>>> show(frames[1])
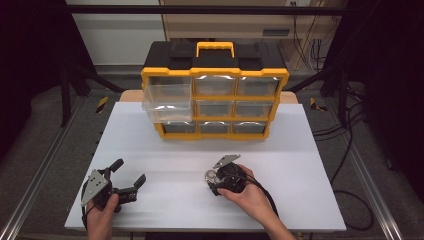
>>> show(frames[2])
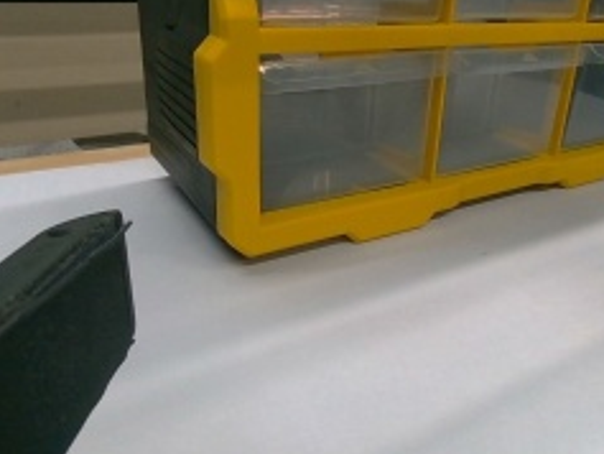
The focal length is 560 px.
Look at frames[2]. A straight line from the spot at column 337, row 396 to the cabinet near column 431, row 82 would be 19 centimeters long.
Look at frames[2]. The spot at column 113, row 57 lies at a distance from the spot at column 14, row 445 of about 141 centimeters.
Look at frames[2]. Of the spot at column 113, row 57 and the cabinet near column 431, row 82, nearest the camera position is the cabinet near column 431, row 82.
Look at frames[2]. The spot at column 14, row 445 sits 7 centimeters from the camera.
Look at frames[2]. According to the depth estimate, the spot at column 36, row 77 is 128 centimeters from the camera.
